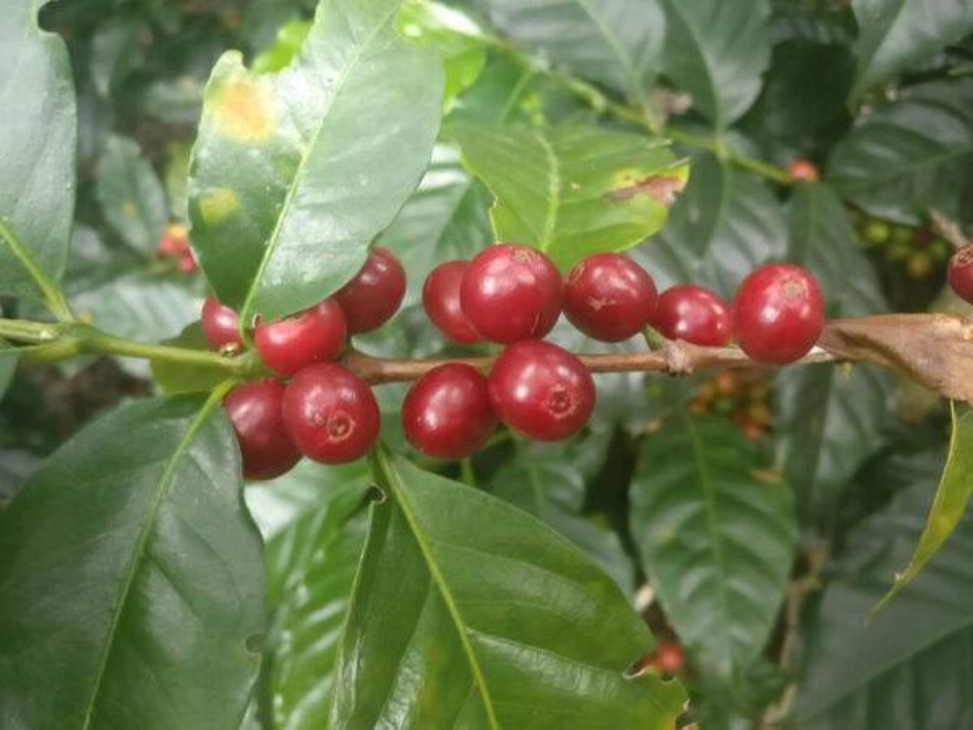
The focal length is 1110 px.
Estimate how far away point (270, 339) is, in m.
0.158
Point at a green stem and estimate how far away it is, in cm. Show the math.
Location: (636, 112)
Opposite edges: (487, 44), (792, 184)
Apparent size = sqrt((792 - 487)^2 + (184 - 44)^2) = 336 px
True size ≈ 8.2 cm
Depth = focal length * true size / apparent size = 1110 * 8.2 / 336 = 27.1 cm
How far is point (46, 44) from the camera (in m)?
0.161
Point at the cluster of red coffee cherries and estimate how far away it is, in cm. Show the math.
Location: (495, 317)
Opposite edges: (227, 399), (816, 292)
Apparent size = sqrt((816 - 227)^2 + (399 - 292)^2) = 599 px
True size ≈ 8.4 cm
Depth = focal length * true size / apparent size = 1110 * 8.4 / 599 = 15.6 cm
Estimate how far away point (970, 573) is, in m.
0.244
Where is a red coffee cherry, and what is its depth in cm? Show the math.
Location: (542, 390)
Opposite edges: (497, 360), (587, 419)
Apparent size = sqrt((587 - 497)^2 + (419 - 360)^2) = 108 px
True size ≈ 1.5 cm
Depth = focal length * true size / apparent size = 1110 * 1.5 / 108 = 15.4 cm
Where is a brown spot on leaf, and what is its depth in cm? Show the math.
Location: (651, 188)
Opposite edges: (605, 193), (685, 185)
Apparent size = sqrt((685 - 605)^2 + (193 - 185)^2) = 80 px
True size ≈ 1.4 cm
Depth = focal length * true size / apparent size = 1110 * 1.4 / 80 = 19.4 cm
